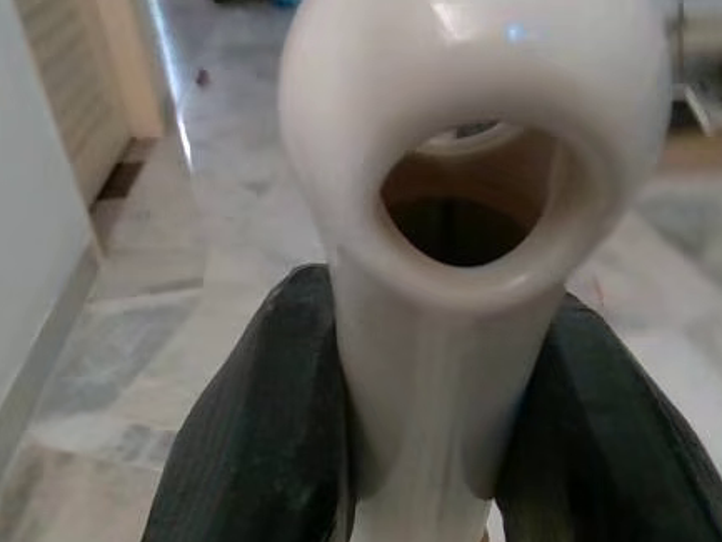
**Let me check the distance from the point at (109, 367) to the point at (389, 409). Answer in cm. Round it.**
121cm

**Compare the depth of the point at (109, 367) and the point at (114, 467); which is closer to the camera?**
the point at (114, 467)

**I want to know how far the point at (657, 47) is from the camera. Answer in cm. Round it.**
7cm

**please estimate depth for the point at (432, 391)
Answer in cm. Round it.**
7cm

**What's the distance from my viewpoint to the point at (389, 409)? Answer in cm. Round it.**
7cm

**Between the point at (122, 386) and the point at (424, 324), which is further from where the shot was taken?**
the point at (122, 386)

